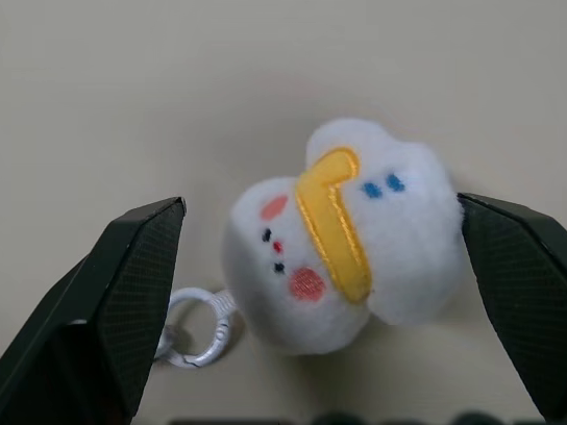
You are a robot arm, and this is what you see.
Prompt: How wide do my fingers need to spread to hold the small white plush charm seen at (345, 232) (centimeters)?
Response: I'd put it at 6.0 cm.

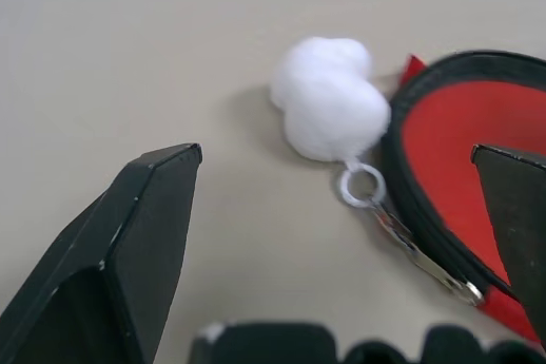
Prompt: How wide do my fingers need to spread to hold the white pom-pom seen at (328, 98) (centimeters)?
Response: I'd put it at 4.4 cm.

